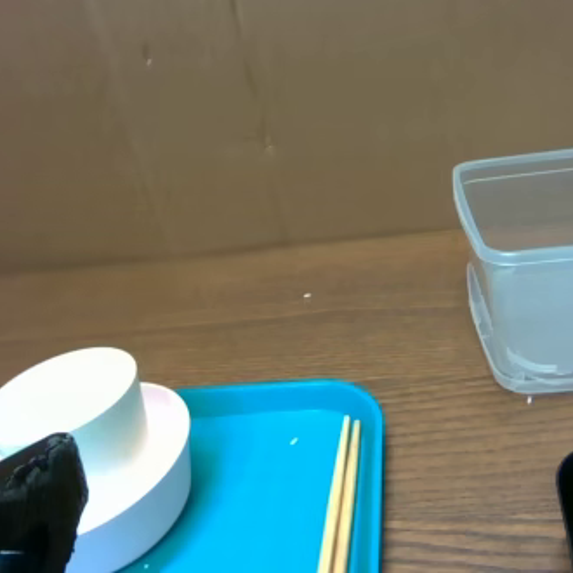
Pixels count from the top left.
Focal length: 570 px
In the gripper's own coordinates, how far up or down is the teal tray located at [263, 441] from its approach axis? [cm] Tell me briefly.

You'd move 18.7 cm down.

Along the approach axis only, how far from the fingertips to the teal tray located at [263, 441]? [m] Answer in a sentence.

Counting only the direction the gripper points, the teal tray located at [263, 441] is ahead of the jaw tips by 0.209 m.

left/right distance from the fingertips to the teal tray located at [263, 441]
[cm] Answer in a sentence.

The arm's lateral step to align the jaws with the teal tray located at [263, 441] is 5.7 cm to the left.

